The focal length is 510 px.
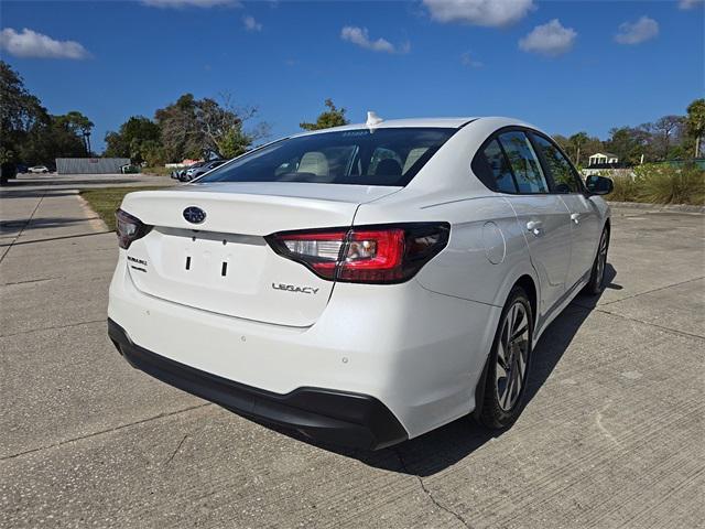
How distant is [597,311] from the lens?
463 centimetres

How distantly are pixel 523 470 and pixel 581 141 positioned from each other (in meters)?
83.5

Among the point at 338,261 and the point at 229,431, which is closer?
the point at 338,261

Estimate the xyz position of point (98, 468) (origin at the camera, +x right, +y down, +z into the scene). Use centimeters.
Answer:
(-112, 90, 227)

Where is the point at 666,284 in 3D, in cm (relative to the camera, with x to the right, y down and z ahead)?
(342, 22, 557)

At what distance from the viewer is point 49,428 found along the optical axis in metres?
2.60

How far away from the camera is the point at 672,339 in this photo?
3.87m

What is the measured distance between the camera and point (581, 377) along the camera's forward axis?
3236mm

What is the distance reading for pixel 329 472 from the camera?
7.39ft

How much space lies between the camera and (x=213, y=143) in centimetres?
7644

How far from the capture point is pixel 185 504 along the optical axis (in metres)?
2.04

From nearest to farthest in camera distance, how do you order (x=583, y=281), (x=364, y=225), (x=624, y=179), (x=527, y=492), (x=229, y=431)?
1. (x=364, y=225)
2. (x=527, y=492)
3. (x=229, y=431)
4. (x=583, y=281)
5. (x=624, y=179)

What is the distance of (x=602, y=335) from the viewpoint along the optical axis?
3.99 meters

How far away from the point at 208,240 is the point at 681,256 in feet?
24.3

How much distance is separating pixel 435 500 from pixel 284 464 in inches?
26.9

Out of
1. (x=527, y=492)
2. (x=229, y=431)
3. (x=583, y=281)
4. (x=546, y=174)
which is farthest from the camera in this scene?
(x=583, y=281)

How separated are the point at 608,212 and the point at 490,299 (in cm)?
358

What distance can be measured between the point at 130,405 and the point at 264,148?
173cm

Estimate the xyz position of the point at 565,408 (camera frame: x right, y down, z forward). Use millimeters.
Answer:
(1179, 795, 2836)

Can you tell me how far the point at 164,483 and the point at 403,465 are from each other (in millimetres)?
1034

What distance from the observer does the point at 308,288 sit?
6.01 feet

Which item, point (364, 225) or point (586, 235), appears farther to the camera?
point (586, 235)

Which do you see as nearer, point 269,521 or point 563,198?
point 269,521
